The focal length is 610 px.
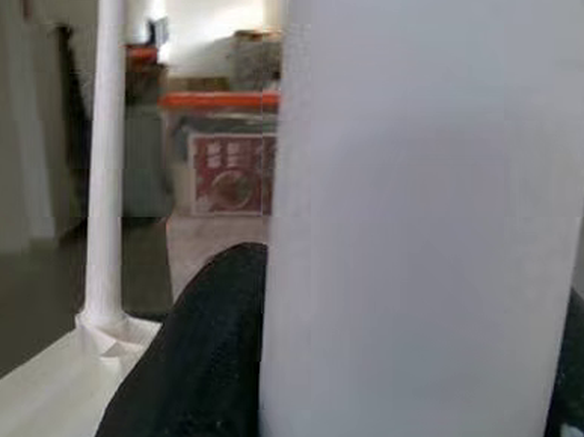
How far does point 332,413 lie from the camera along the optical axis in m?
0.058

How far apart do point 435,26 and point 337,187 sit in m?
0.018

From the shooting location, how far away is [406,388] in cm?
5.7

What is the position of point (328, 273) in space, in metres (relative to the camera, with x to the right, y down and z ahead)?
(0.003, 0.005, 0.057)

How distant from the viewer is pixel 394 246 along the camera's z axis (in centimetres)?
5.6

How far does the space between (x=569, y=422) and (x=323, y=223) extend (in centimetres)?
3.0

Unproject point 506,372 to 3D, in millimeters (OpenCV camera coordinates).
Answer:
(20, 14, 57)

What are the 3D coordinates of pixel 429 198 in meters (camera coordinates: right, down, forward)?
(0.013, -0.002, 0.056)

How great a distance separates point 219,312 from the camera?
0.222 feet

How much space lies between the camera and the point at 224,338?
0.065 m

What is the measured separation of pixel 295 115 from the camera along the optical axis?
0.060 m

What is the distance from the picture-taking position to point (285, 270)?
0.060 metres

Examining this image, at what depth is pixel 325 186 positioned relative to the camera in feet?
0.189

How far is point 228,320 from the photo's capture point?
0.067 m
